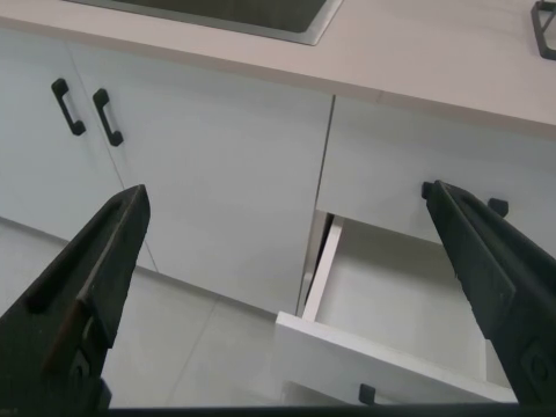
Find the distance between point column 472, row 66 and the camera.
0.442 m
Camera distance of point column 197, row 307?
0.992 m
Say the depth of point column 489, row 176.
0.439 m
